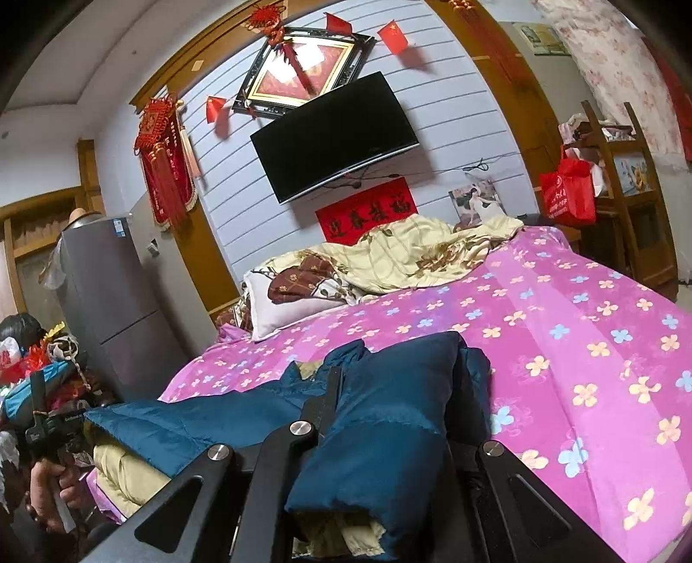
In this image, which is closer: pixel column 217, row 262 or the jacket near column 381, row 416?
jacket near column 381, row 416
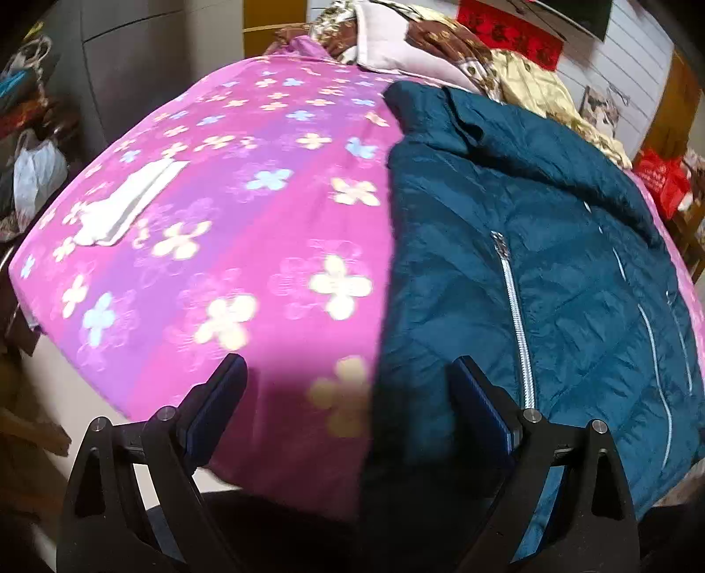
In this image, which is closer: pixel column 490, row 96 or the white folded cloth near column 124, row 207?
white folded cloth near column 124, row 207
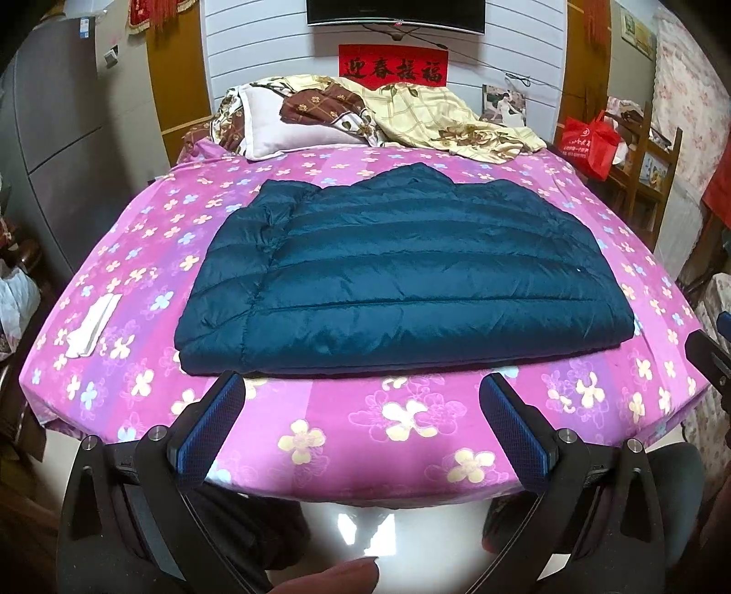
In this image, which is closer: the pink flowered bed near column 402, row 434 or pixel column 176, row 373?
pink flowered bed near column 402, row 434
